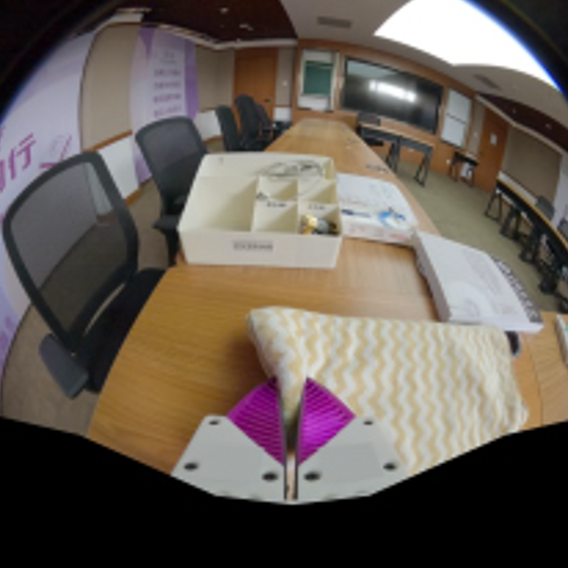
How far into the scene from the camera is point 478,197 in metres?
3.647

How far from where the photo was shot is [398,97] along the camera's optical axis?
346.9 centimetres

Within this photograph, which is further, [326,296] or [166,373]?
[326,296]

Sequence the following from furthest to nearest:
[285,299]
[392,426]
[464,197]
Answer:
1. [464,197]
2. [285,299]
3. [392,426]

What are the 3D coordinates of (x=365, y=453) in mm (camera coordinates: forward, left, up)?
(69, -30, -63)

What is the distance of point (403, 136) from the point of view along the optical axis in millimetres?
2756

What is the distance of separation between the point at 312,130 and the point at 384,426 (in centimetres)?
170.2

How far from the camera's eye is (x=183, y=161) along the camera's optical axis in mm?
985

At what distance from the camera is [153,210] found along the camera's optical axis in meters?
2.123

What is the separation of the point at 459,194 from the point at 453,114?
236.6 cm

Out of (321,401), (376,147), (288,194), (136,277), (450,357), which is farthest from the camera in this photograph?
(376,147)

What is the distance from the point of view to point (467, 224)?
7.729ft

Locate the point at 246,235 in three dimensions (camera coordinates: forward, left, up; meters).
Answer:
(0.298, 0.047, 0.061)

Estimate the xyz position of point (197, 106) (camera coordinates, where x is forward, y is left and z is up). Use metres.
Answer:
(3.191, 1.582, 3.163)

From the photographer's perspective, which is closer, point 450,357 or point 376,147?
point 450,357

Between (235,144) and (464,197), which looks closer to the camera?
(235,144)

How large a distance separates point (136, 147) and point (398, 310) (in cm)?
321.3

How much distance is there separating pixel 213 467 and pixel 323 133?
1657mm

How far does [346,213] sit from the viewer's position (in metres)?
0.393

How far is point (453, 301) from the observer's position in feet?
0.855

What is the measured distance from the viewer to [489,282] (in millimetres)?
298

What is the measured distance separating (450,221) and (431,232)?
2.581m

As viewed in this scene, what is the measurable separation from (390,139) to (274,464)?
385.3cm
